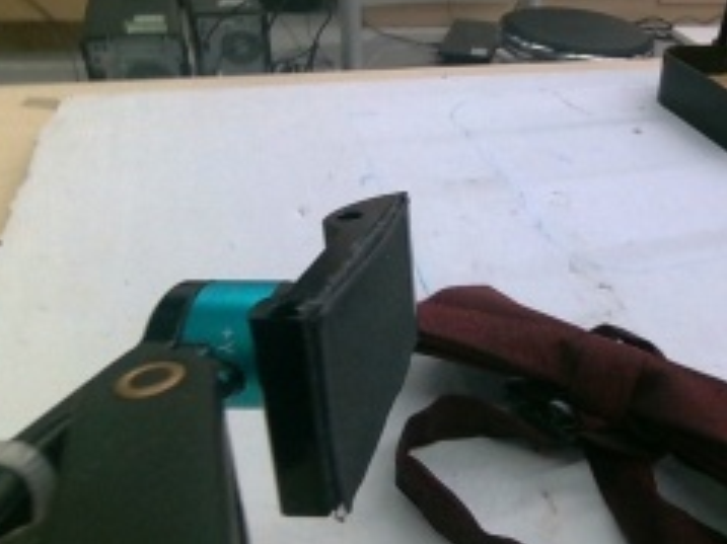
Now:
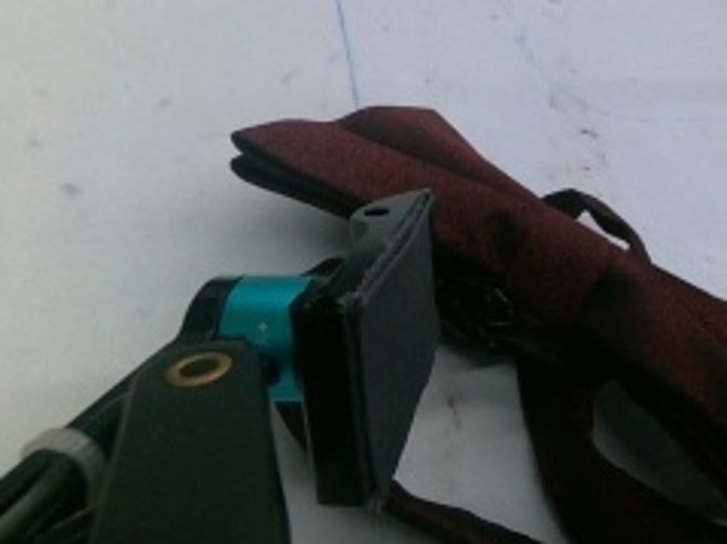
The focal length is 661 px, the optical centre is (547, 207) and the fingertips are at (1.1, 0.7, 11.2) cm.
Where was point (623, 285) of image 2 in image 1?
[657, 376]
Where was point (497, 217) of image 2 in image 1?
[559, 345]
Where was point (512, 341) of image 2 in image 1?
[583, 435]
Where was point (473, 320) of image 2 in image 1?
[550, 424]
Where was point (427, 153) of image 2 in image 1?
[497, 311]
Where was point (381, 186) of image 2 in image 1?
[476, 333]
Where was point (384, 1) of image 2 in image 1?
[429, 213]
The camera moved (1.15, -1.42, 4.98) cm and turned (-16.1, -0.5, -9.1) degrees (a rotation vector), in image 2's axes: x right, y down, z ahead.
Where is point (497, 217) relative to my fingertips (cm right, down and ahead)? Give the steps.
Match in image 1: (559, 345)
Lens distortion: small
Corrected for the turn = (559, 345) rotated by (16.1, 0.5, 9.1) degrees = (558, 159)
Parallax in x = 558 - 497 = 61 px
Pixels from centre = 558 - 547 = 11 px
Depth = (focal length * move right - pixels from centre * move ahead) / parallax = (661 * 1.15 - 11 * 4.98) / 61 = (760.15 - 54.78) / 61 = 705.37 / 61 = 11.6 cm
Right of the camera = (x - centre x) * depth / focal length = (497 - 547) * 11.6 / 661 = -0.9 cm
Down from the camera = (y - centre y) * depth / focal length = (217 - 207) * 11.6 / 661 = 0.2 cm
From the fingertips = (right, down, depth) - fingertips = (-0.9, 0.2, 11.6) - (1.1, 0.7, 11.2) = (-2.0, -0.5, 0.4) cm
Between the fingers? yes
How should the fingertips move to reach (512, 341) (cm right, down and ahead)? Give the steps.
Match in image 1: (583, 435)
Lens distortion: small
Corrected for the turn = (583, 435) rotated by (16.1, 0.5, 9.1) degrees = (566, 245)
Parallax in y = 245 - 341 = -96 px
Pixels from centre = 245 - 207 = 38 px
Depth = (focal length * move down - pixels from centre * move ahead) / parallax = (661 * (-1.42) - 38 * 4.98) / (-96) = (-938.62 - 189.24) / (-96) = -1127.86 / (-96) = 11.7 cm
Right of the camera = (x - centre x) * depth / focal length = (512 - 547) * 11.7 / 661 = -0.6 cm
Down from the camera = (y - centre y) * depth / focal length = (341 - 207) * 11.7 / 661 = 2.4 cm
From the fingertips = (right, down, depth) - fingertips = (-0.6, 2.4, 11.7) - (1.1, 0.7, 11.2) = (-1.7, 1.7, 0.5) cm
Between the fingers? no
